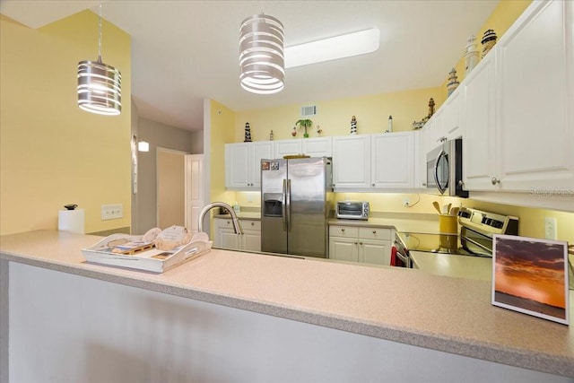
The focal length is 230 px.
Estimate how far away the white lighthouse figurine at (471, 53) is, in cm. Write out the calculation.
Endpoints: (470, 36), (470, 71)
Actual span ≈ 23.7 cm
Apparent span = 71 - 36 = 35 px
Distance = focal length * actual span / apparent span = 230 * 23.7 / 35 = 155.7 cm
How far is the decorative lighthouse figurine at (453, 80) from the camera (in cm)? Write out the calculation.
Endpoints: (454, 67), (448, 96)
Actual span ≈ 25.9 cm
Apparent span = sqrt((454 - 448)^2 + (96 - 67)^2) = 30 px
Distance = focal length * actual span / apparent span = 230 * 25.9 / 30 = 198.6 cm
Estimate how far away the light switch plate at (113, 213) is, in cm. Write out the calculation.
Endpoints: (101, 212), (123, 212)
Actual span ≈ 18.1 cm
Apparent span = 123 - 101 = 22 px
Distance = focal length * actual span / apparent span = 230 * 18.1 / 22 = 189.2 cm
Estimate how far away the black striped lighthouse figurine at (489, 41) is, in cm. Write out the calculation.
Endpoints: (493, 29), (481, 57)
Actual span ≈ 18.2 cm
Apparent span = sqrt((493 - 481)^2 + (57 - 29)^2) = 30 px
Distance = focal length * actual span / apparent span = 230 * 18.2 / 30 = 139.5 cm
